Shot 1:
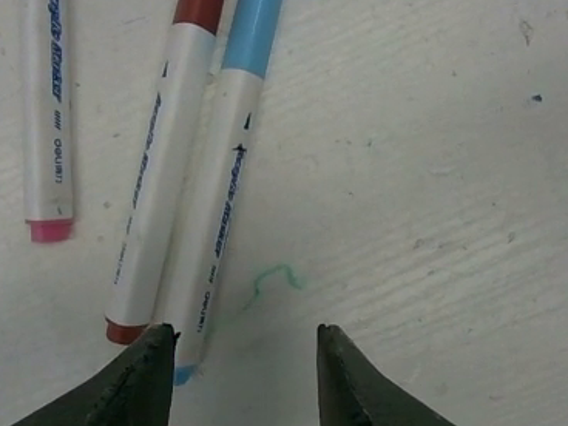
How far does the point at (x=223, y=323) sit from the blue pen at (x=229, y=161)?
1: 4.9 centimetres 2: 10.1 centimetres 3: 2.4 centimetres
1: 4.9 centimetres
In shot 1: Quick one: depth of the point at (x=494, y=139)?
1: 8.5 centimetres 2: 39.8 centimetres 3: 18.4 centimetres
3: 18.4 centimetres
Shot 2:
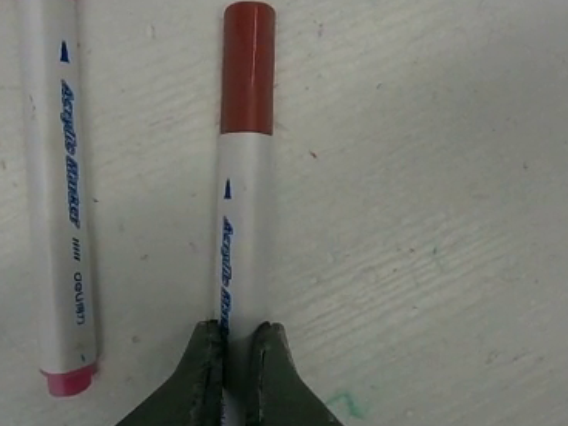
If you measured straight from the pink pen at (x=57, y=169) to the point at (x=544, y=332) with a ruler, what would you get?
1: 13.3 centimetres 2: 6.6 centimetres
1: 13.3 centimetres
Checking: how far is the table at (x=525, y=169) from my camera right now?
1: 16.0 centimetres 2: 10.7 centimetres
1: 16.0 centimetres
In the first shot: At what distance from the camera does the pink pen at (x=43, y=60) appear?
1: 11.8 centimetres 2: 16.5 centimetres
2: 16.5 centimetres
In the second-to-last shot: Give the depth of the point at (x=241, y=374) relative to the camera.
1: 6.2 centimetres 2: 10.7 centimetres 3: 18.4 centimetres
3: 18.4 centimetres
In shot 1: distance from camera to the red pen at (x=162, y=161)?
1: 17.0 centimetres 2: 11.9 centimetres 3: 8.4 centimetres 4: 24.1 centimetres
1: 17.0 centimetres
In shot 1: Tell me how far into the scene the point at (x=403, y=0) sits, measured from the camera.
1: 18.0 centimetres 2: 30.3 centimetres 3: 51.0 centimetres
1: 18.0 centimetres
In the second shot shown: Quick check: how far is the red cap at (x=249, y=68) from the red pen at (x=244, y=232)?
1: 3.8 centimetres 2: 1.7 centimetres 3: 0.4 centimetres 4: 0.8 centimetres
1: 3.8 centimetres
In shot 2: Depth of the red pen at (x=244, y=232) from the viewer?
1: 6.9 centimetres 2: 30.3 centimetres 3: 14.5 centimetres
3: 14.5 centimetres
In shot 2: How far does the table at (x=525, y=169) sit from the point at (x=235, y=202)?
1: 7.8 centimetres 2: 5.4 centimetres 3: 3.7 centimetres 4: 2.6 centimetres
1: 7.8 centimetres
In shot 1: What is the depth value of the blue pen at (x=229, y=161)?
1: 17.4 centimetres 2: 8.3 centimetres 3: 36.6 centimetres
1: 17.4 centimetres
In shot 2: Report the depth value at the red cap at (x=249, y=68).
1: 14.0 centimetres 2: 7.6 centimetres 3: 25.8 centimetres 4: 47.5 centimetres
1: 14.0 centimetres
